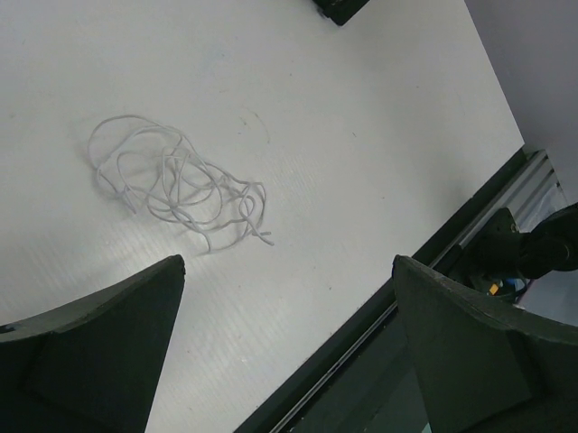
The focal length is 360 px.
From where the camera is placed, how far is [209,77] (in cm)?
33.5

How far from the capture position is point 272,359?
0.331 metres

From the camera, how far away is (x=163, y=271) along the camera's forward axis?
0.124 meters

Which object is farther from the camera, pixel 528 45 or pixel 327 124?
pixel 528 45

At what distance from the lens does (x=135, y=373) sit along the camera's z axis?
0.102 metres

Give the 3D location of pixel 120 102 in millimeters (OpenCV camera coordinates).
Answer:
(-141, -99, 290)

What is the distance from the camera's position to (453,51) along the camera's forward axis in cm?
55.5

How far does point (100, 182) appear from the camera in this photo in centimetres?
27.5

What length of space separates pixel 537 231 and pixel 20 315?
51.8 cm

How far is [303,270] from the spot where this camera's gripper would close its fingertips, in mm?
215

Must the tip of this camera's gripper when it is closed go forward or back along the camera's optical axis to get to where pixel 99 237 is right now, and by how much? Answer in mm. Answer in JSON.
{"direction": "forward", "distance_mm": 120}

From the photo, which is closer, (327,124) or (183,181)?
(183,181)

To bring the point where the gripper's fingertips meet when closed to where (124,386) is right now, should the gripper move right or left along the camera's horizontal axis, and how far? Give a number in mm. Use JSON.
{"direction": "left", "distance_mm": 44}

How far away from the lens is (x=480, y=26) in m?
0.630

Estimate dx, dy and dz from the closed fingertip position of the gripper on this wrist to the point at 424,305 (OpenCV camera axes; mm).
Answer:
(44, 9, -37)

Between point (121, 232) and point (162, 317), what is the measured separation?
18.1 cm

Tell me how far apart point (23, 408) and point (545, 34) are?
2.546 ft

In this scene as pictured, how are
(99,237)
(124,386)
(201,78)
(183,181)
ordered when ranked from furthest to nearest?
(201,78)
(183,181)
(99,237)
(124,386)

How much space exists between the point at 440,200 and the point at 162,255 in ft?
1.231

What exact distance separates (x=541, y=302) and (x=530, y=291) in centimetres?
4.1

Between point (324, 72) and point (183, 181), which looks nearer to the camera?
point (183, 181)

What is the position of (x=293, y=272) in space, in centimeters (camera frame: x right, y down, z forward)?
(0.3, 5.1, 35.5)

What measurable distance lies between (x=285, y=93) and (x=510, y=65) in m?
0.497

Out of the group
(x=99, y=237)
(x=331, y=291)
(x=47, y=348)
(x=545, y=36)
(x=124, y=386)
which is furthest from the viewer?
(x=545, y=36)

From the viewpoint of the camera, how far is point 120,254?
276mm

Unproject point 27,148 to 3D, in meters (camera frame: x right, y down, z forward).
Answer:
(-0.191, -0.053, 0.253)

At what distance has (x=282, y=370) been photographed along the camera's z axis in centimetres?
33.5
